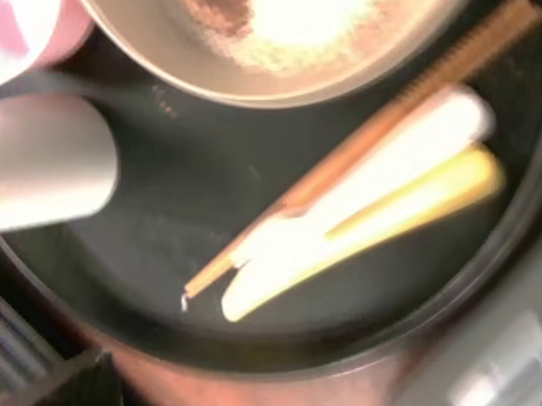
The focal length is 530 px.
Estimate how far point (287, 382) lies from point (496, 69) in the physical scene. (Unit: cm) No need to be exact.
About 20 cm apart.
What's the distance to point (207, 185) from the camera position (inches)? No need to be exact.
Point (207, 185) sits about 12 in away.
